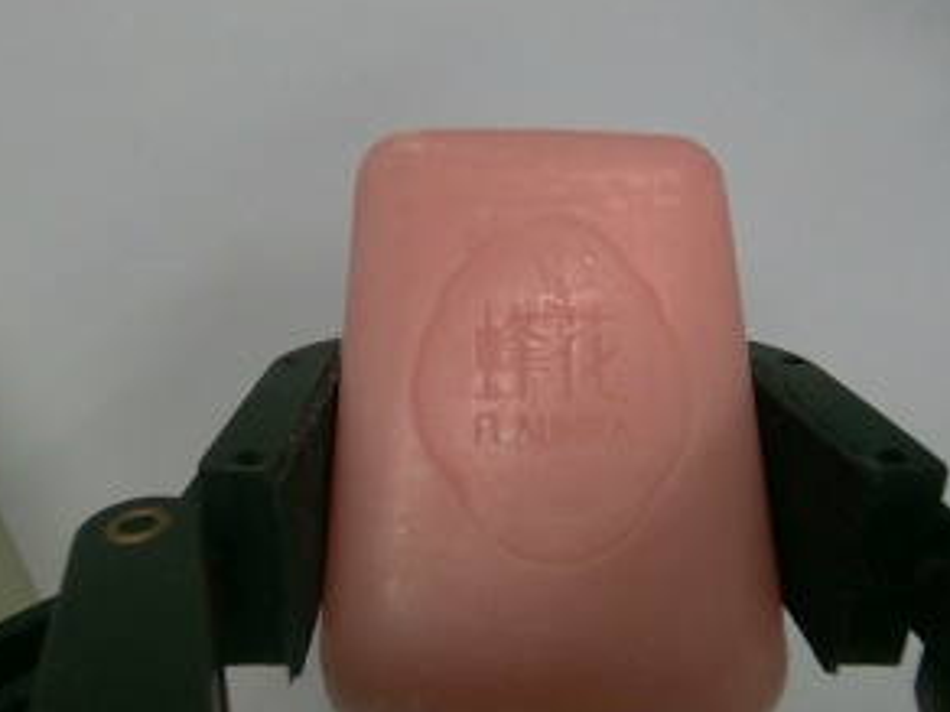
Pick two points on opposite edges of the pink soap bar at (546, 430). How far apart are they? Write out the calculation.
Real span: about 4.9 cm
Opposite edges: (339, 430), (753, 430)
Apparent span = 753 - 339 = 414 px
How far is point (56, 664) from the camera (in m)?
0.050
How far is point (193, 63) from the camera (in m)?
0.210
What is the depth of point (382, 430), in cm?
8.2
